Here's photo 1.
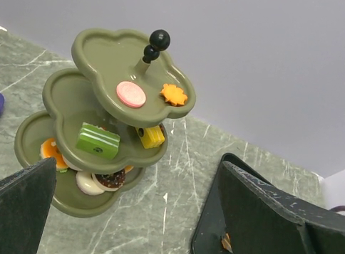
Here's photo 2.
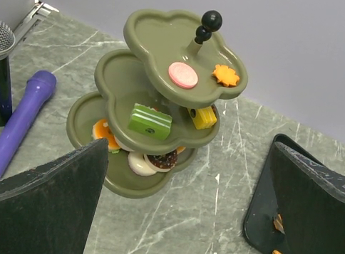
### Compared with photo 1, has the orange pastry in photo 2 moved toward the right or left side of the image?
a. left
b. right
b. right

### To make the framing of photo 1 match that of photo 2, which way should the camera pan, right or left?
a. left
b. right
a. left

